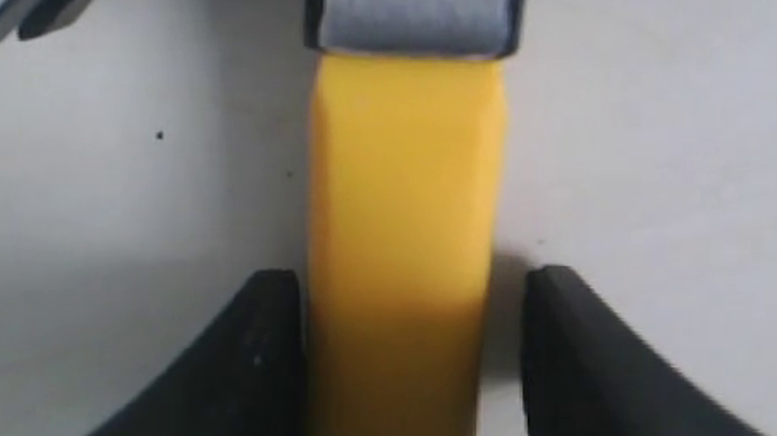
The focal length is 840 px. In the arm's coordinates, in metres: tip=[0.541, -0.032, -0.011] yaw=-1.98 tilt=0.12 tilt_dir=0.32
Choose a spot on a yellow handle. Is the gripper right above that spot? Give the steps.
Yellow handle: at (404, 129)
Where the gripper would land: (415, 333)
Gap right in the image ≈ -0.002 m
Gap up in the image ≈ 0.034 m
Image right, in the arm's axes = (cos(yaw), sin(yaw)) = (cos(-1.98), sin(-1.98)) = (-0.398, -0.917)
Image up, in the arm's axes = (-sin(yaw), cos(yaw)) = (0.917, -0.398)
Move = gap right × image right + gap up × image up = -0.002 × (-0.398, -0.917) + 0.034 × (0.917, -0.398) = (0.032, -0.012) m
Goal = tip + move = (0.541, -0.032) + (0.032, -0.012) = (0.573, -0.044) m
Length of the move = √(0.032² + (-0.012)²) = 0.034 m
Lined up (within 0.02 m)? 0.034 ≥ 0.02, so no
